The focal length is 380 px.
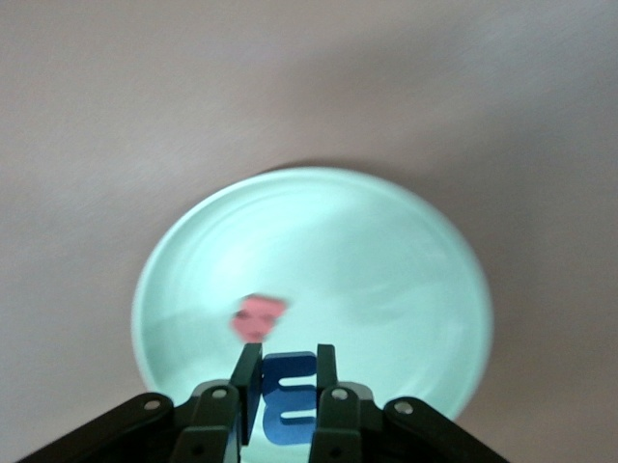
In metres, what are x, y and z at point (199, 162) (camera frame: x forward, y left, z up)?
(0.211, 0.064, 0.041)

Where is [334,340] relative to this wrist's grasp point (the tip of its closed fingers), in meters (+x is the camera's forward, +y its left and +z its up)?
(0.074, -0.025, -0.005)

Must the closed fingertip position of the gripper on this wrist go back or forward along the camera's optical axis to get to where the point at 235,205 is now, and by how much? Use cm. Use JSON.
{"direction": "forward", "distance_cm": 4.0}

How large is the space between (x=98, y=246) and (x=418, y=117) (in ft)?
0.663

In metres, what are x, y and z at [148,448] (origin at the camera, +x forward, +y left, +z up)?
(0.105, 0.046, -0.060)

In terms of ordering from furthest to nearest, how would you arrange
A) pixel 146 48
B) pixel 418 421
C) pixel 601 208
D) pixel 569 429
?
pixel 569 429 → pixel 601 208 → pixel 146 48 → pixel 418 421

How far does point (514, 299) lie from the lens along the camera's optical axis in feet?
0.763

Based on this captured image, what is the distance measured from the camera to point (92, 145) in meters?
0.209

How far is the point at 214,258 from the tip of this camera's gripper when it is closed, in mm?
88

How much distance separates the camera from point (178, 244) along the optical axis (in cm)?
20.5

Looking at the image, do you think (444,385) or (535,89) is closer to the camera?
(535,89)

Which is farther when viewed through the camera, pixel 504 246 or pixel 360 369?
pixel 360 369

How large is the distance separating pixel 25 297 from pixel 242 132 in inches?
6.97

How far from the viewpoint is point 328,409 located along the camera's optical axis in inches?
4.33

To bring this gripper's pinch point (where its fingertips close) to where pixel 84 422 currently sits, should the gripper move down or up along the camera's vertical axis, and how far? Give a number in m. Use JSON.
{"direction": "down", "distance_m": 0.071}

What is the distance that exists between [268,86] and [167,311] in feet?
0.464

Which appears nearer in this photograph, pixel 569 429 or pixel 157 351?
pixel 157 351

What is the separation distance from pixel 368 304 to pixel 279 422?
0.336ft

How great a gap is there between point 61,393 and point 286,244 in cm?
19.4

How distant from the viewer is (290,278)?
0.226 metres

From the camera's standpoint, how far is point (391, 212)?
0.201 m

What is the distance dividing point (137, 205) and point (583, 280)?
0.274 metres

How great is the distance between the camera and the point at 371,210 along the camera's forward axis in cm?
20.6

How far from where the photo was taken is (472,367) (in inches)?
8.51

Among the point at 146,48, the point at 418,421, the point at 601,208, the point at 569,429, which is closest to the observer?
the point at 418,421

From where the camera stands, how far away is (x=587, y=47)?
0.631 ft

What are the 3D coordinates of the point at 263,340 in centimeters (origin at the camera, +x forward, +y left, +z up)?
(23.7, 3.1, -6.7)
